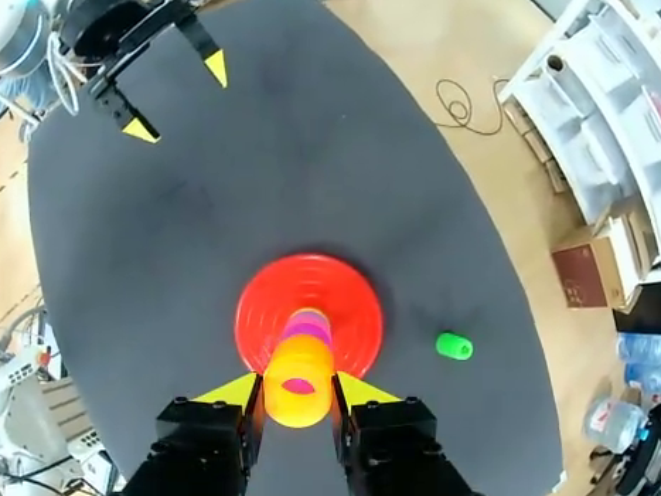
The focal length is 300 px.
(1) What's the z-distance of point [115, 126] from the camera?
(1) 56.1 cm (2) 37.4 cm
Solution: 2
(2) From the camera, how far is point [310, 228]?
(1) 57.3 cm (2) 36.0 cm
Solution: 2
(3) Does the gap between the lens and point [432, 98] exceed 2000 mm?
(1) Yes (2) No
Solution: 2
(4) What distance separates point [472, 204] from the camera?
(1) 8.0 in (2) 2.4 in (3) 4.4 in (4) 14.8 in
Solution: 4
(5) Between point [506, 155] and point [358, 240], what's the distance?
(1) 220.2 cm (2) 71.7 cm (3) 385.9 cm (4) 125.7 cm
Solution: 4
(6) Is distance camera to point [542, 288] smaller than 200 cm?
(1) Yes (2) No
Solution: 1
